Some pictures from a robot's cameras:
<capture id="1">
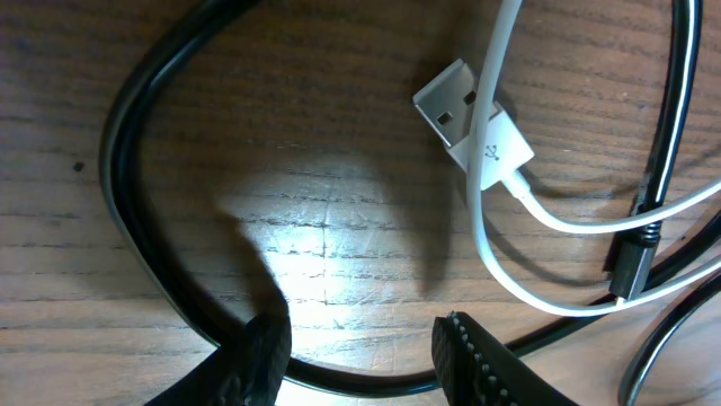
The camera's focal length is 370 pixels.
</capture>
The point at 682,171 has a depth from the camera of 0.104m.
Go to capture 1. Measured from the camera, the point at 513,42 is 0.071m away.
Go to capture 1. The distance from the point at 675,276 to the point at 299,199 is 0.141m.
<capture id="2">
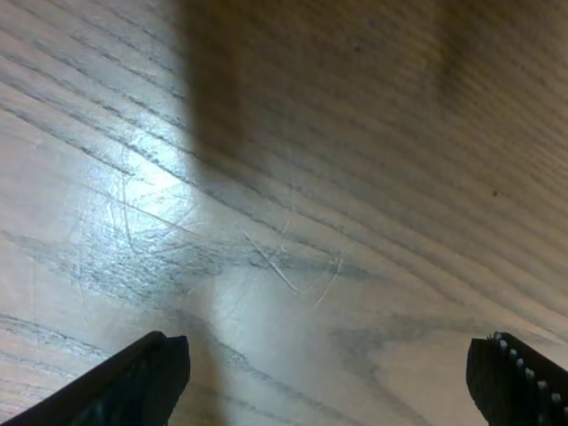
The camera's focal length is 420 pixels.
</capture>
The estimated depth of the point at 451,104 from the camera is 0.137m.
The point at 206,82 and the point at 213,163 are 0.026m apart.
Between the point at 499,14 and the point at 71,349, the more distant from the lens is the point at 71,349.
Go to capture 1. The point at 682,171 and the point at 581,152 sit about 0.040m from each other.
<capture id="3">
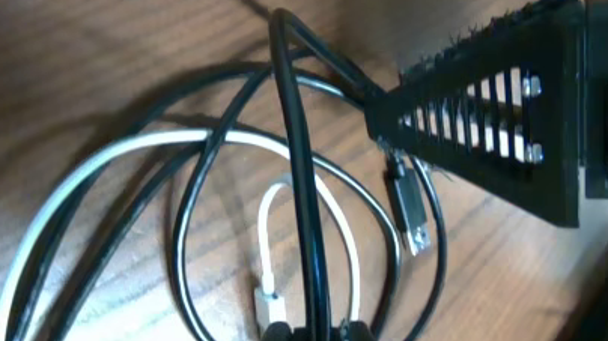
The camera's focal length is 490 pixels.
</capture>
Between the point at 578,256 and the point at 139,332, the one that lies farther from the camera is the point at 578,256.
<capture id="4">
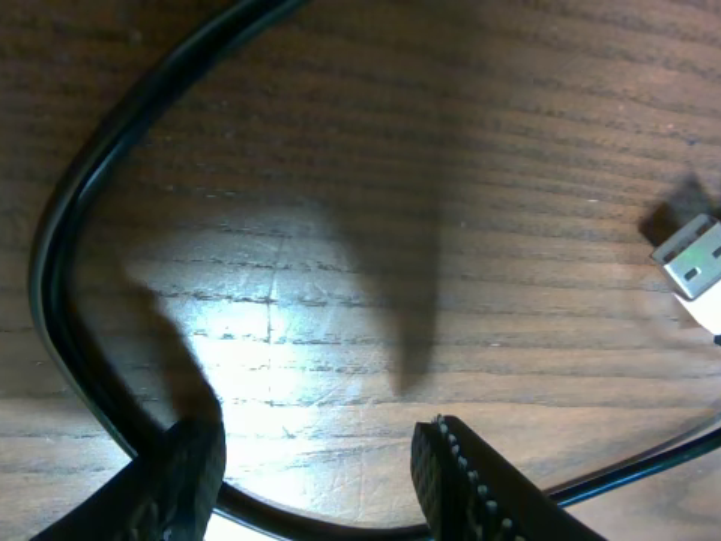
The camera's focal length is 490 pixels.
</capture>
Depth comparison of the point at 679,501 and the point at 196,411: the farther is the point at 679,501.
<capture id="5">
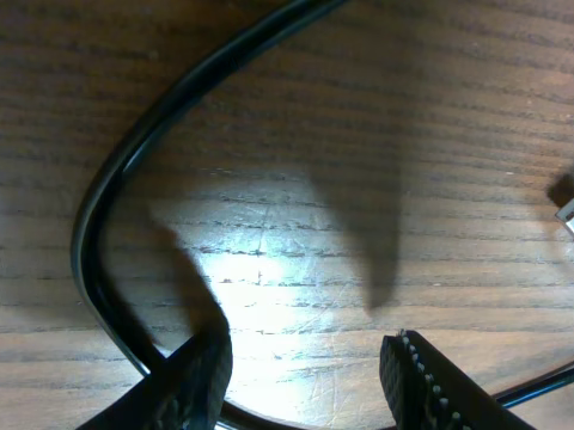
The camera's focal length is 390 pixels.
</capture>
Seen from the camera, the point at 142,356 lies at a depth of 0.092m.
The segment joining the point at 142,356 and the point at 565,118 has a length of 0.111m.
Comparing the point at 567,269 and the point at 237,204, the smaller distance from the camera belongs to the point at 237,204.
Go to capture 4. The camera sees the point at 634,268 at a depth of 0.106m.
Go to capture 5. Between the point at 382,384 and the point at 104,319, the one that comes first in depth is the point at 104,319.
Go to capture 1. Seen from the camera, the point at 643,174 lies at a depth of 0.100m.
